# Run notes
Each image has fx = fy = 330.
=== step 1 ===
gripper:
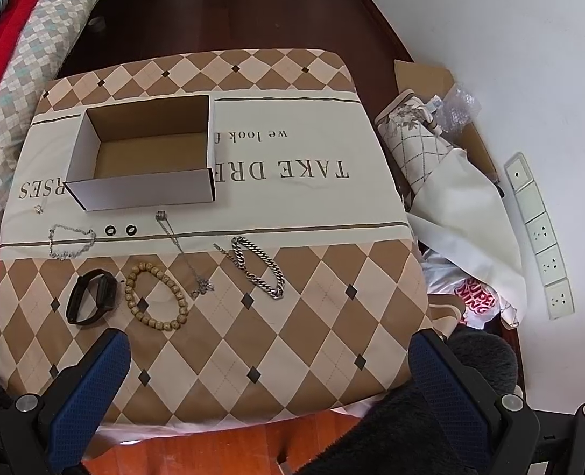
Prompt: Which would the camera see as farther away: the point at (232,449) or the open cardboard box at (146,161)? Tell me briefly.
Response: Probably the point at (232,449).

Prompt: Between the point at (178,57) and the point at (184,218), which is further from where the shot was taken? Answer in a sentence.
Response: The point at (178,57) is the farther one.

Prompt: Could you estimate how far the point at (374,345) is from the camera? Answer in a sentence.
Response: It's 0.369 metres away.

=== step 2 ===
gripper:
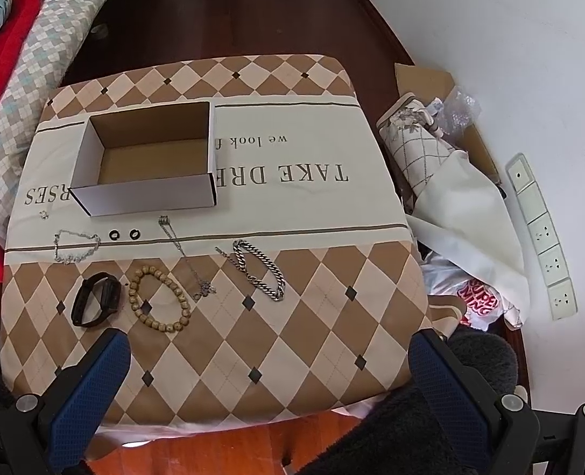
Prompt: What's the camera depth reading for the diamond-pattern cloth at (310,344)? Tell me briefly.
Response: Estimated at 0.366 metres.

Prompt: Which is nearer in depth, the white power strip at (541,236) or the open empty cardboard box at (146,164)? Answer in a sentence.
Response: The open empty cardboard box is in front.

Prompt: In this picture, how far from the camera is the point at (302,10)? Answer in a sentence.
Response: It's about 1.437 metres away.

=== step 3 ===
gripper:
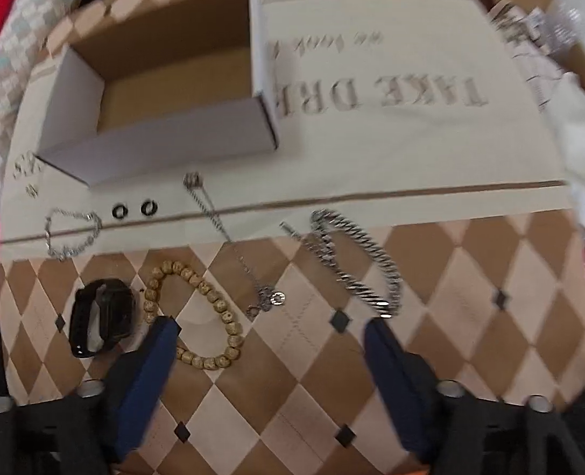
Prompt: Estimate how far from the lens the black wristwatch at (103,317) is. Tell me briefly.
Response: Somewhere near 0.208 metres.

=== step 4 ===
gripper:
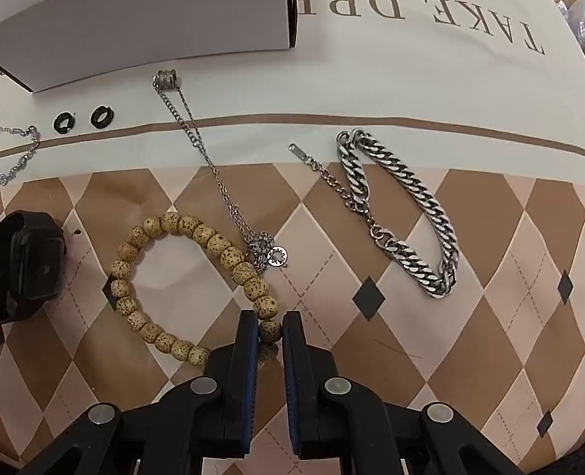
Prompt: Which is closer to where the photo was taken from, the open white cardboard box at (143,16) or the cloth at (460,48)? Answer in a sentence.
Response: The open white cardboard box is closest.

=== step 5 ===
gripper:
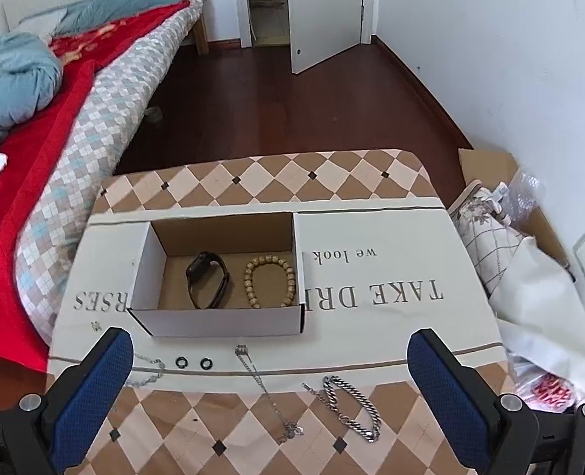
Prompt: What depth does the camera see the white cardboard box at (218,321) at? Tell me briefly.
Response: Around 0.327 metres.

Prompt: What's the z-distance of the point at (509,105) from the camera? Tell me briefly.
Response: 0.894 metres.

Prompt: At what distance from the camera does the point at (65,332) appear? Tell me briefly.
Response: Estimated at 0.354 metres.

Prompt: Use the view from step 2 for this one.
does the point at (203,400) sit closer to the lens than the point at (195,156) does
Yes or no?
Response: Yes

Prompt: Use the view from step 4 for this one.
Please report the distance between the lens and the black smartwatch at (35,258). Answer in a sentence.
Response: The depth is 0.124 metres.

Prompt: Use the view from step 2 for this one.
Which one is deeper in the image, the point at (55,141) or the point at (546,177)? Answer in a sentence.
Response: I think the point at (546,177).

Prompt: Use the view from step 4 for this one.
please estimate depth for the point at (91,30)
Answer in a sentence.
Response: That's 0.120 metres.

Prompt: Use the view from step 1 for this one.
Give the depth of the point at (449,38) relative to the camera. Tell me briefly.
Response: Roughly 0.929 metres from the viewpoint.

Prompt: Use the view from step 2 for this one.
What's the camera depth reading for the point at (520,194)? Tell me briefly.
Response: Somewhere near 0.772 metres.

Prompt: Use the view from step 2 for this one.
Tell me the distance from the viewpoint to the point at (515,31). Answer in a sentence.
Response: The camera is 0.632 metres from the point at (515,31).

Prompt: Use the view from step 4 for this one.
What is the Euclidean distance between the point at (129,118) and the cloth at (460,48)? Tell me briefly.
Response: Estimated: 0.197 metres.

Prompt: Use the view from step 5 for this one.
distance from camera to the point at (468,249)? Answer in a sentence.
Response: It's roughly 0.794 metres from the lens.

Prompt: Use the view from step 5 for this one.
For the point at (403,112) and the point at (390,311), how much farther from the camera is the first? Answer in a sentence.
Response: The gap is 1.131 metres.

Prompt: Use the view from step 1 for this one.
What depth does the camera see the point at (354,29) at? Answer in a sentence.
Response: It's about 1.378 metres away.

